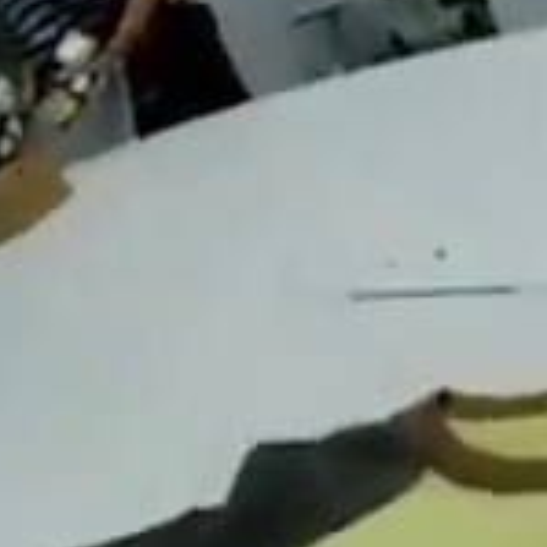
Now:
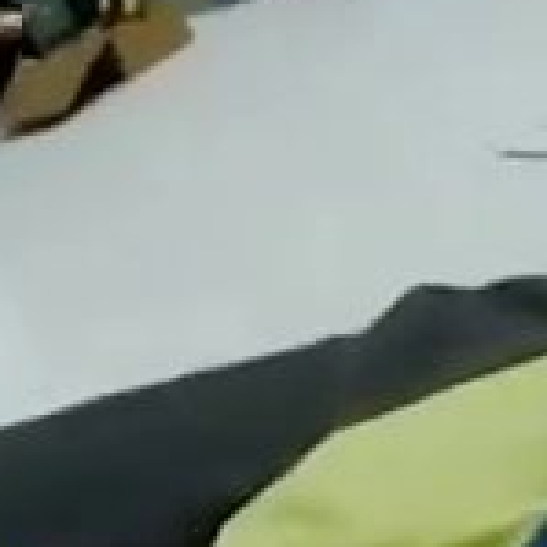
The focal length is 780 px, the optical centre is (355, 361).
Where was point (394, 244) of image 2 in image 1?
[246, 396]
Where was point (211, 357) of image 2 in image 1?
[81, 534]
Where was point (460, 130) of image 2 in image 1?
[315, 274]
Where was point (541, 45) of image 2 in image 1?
[396, 174]
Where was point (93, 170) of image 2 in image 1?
out of view
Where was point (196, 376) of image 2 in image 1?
out of view
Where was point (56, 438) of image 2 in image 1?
out of view
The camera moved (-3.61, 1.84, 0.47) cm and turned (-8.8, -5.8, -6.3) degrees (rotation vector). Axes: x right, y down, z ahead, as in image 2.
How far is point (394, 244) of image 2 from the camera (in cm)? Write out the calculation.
In image 1: (246, 396)
Lens distortion: small
Corrected for the turn = (246, 396) rotated by (8.8, 5.8, 6.3) degrees = (329, 268)
Parallax in x = 329 - 394 = -65 px
Pixels from centre = 329 - 355 = -26 px
Depth = (focal length * move right - pixels from centre * move ahead) / parallax = (780 * (-3.61) - (-26) * 0.47) / (-65) = (-2815.8 - (-12.22)) / (-65) = -2803.58 / (-65) = 43.1 cm
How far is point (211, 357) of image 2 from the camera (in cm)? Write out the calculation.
In image 1: (81, 534)
Lens distortion: too large to triangulate
Estimated depth ≈ 41.8 cm
